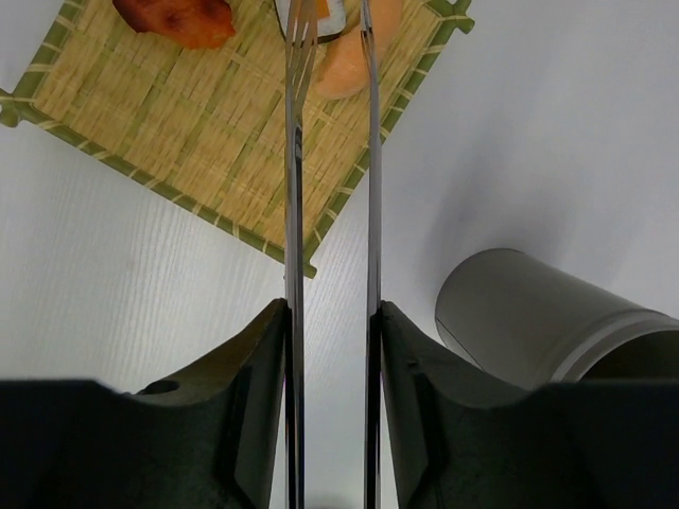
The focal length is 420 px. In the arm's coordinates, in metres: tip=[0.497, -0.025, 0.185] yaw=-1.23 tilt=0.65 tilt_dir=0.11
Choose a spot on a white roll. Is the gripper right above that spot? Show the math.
White roll: at (331, 16)
Going straight down, the gripper lands at: (301, 236)
Error right in the picture ≈ 0.019 m
Error up in the picture ≈ 0.142 m
Picture right, in the arm's axes = (cos(yaw), sin(yaw)) = (cos(-1.23), sin(-1.23)) = (0.334, -0.942)
Picture up, in the arm's axes = (-sin(yaw), cos(yaw)) = (0.942, 0.334)
Move = error right · picture right + error up · picture up = 0.019 · (0.334, -0.942) + 0.142 · (0.942, 0.334) = (0.140, 0.030) m
Target = tip + move = (0.497, -0.025) + (0.140, 0.030) = (0.637, 0.005) m
Distance to move = √(0.140² + 0.030²) = 0.143 m
Lined up (within 0.02 m)? 0.143 ≥ 0.02, so no
